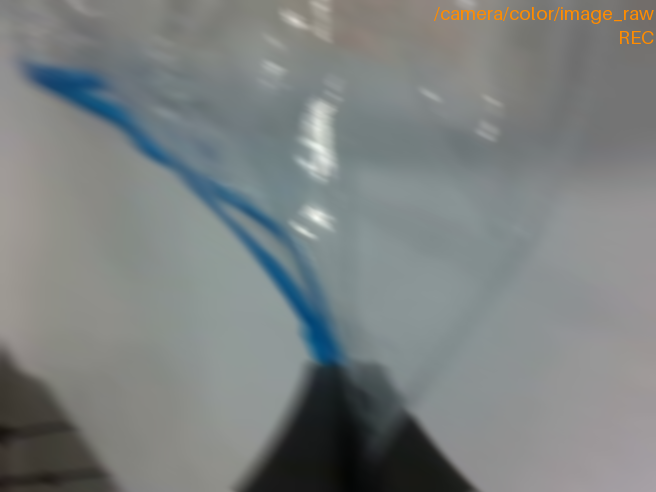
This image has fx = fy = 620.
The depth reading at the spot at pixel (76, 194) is 33.7 centimetres.
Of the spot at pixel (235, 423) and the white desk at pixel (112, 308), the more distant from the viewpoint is the white desk at pixel (112, 308).
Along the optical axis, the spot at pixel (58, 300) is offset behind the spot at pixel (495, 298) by 20.5 centimetres.
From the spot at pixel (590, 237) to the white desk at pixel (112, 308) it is 26.1 centimetres.
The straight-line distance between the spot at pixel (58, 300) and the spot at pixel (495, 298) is 29.1 centimetres.
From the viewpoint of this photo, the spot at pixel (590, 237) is 14.5 centimetres away.
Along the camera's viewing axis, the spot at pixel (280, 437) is 9.0 centimetres out.
